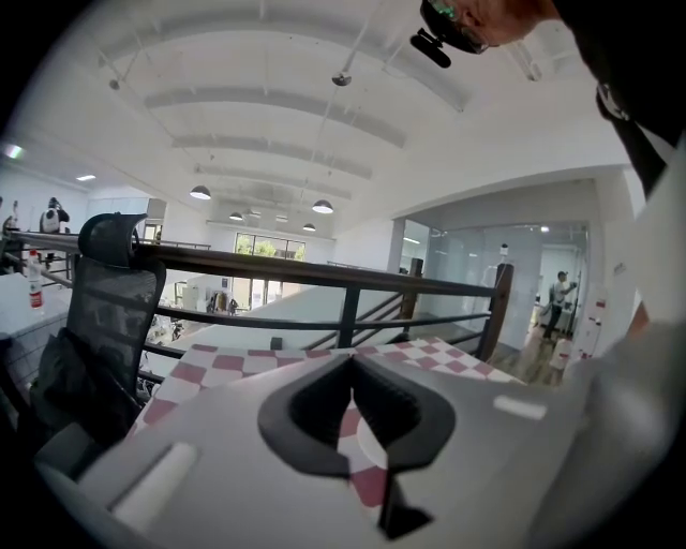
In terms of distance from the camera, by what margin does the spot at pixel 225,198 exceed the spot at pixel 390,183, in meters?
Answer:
1.60 meters
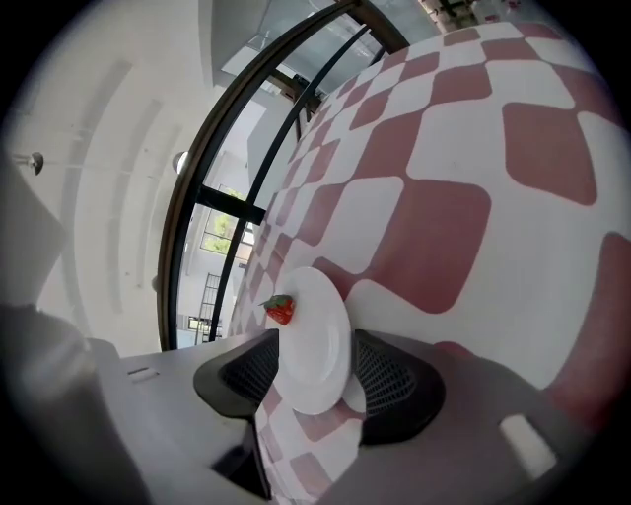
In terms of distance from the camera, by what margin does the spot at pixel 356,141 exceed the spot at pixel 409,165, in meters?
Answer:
0.06 meters
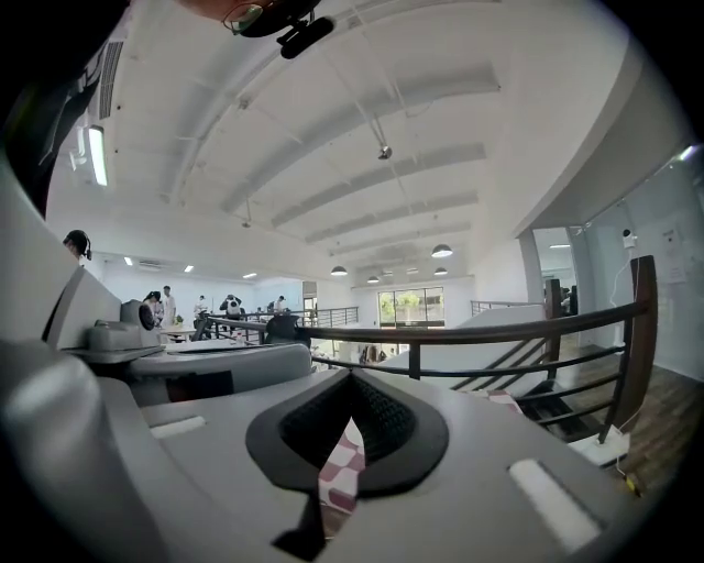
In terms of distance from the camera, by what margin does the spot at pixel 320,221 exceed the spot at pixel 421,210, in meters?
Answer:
0.79 meters
